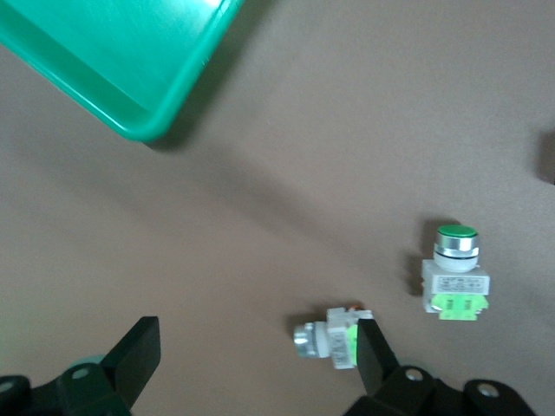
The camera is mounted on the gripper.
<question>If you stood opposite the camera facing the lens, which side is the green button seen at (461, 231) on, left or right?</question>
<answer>Left.</answer>
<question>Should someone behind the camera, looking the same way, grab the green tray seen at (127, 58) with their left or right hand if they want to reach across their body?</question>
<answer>Right.</answer>
